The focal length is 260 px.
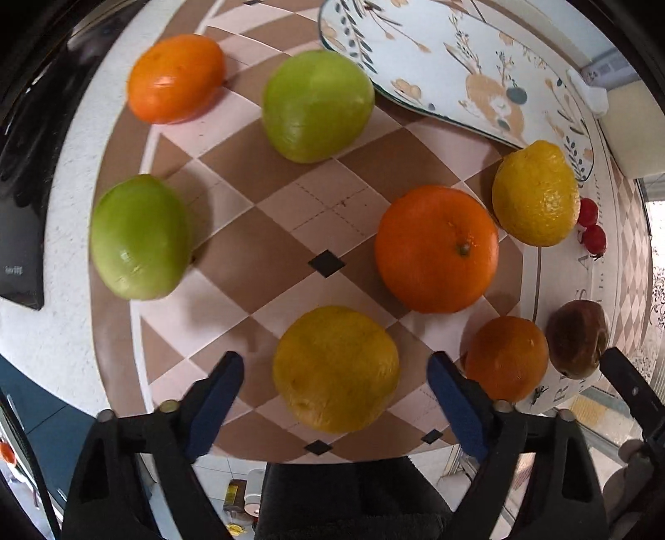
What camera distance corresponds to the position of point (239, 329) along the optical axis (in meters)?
0.143

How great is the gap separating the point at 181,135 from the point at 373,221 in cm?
14.2

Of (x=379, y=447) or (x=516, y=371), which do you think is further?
(x=379, y=447)

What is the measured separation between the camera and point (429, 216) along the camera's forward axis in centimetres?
10.6

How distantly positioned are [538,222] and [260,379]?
0.195 metres

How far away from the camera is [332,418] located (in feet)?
0.328

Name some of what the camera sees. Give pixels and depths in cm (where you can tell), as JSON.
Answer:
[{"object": "oval floral ceramic platter", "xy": [449, 62]}, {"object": "dimpled yellow lemon-like fruit", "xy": [336, 369], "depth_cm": 10.1}, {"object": "brown-and-pink checked tablecloth", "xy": [266, 249], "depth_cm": 14.1}]

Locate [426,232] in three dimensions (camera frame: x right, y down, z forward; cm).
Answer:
(4.2, -2.2, 10.8)

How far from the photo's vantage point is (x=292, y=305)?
0.145m

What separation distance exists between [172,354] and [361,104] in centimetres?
18.3

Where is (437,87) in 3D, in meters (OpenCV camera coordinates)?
(0.075, -0.142, 0.134)

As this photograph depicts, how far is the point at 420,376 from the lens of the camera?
158 mm

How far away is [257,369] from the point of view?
5.76 inches

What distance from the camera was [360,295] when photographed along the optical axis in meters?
0.149

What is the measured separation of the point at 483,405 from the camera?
7.0cm

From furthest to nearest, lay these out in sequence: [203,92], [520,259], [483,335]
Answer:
[520,259] > [483,335] > [203,92]

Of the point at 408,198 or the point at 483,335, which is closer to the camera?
the point at 408,198
